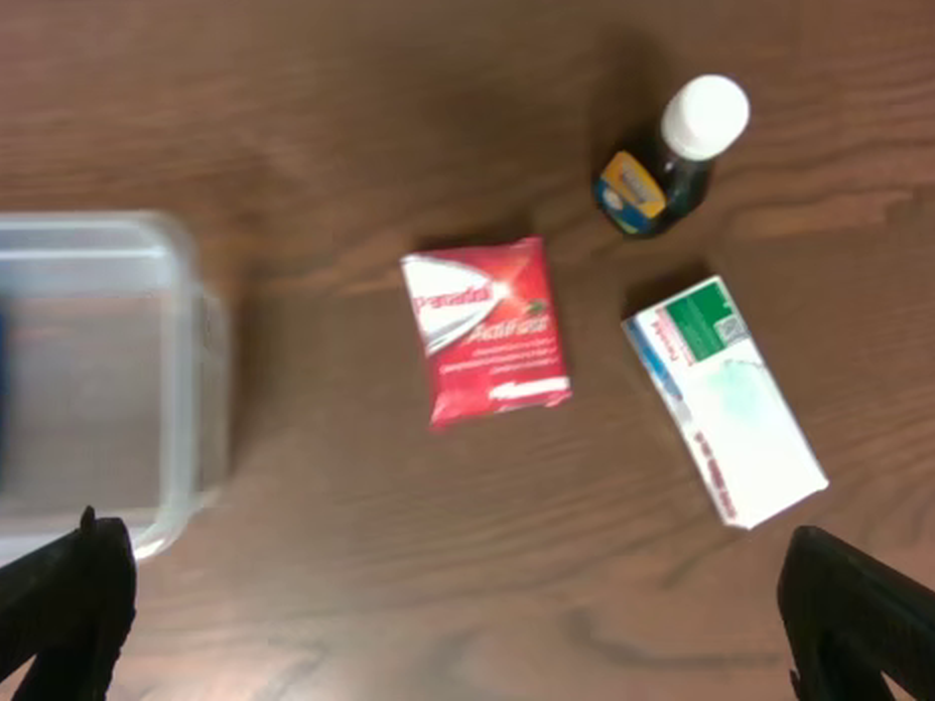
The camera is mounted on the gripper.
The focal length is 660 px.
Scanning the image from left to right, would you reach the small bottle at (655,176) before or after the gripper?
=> After
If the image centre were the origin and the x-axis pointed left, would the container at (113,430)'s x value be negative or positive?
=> Positive
